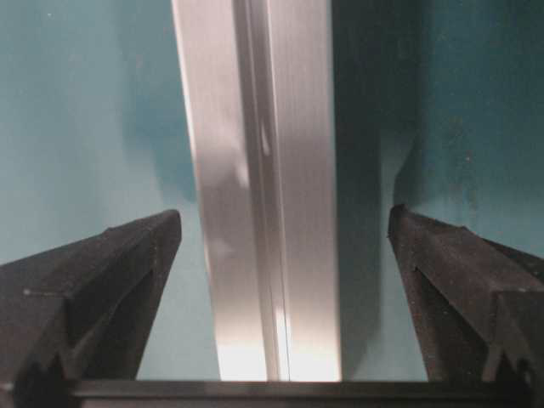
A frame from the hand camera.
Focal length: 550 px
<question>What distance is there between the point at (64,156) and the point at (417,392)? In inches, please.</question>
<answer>5.1 inches</answer>
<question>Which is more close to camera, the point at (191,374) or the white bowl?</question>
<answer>White bowl not visible</answer>
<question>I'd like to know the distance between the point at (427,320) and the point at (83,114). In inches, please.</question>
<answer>4.4 inches</answer>
